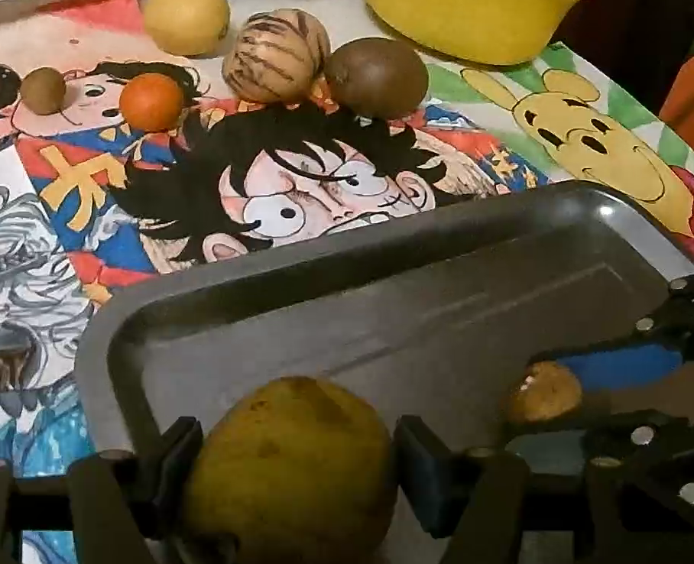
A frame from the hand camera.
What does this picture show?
Two dark grippers hold round, fruit-like items over a grey metal tray, with more fruit behind it on a colourful cloth printed with cartoon characters.

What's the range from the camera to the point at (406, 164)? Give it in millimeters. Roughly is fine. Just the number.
317

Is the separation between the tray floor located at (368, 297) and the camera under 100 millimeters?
Nope

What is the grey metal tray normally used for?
It is normally used for baking or holding food.

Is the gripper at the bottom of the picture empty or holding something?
It is holding a large, round, yellow-green fruit between its jaws.

